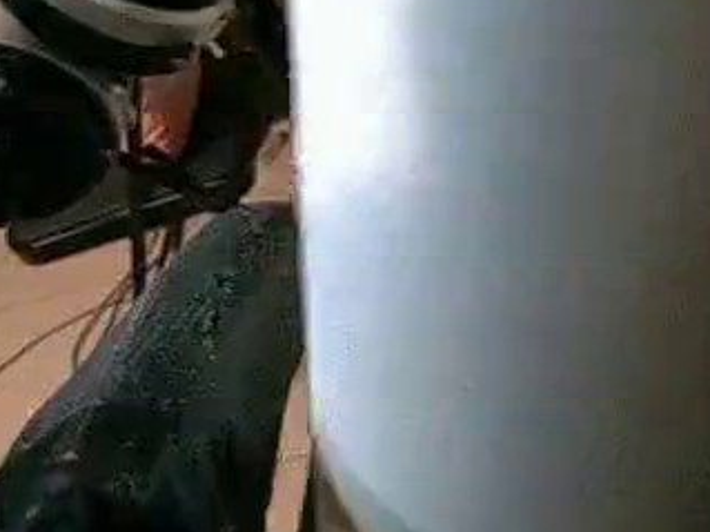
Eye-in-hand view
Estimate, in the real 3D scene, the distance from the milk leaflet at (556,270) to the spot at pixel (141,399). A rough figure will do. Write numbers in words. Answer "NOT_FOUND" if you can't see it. NOT_FOUND
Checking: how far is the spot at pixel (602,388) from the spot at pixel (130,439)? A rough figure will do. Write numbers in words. three centimetres
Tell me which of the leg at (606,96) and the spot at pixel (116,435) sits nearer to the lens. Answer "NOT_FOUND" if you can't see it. the leg at (606,96)
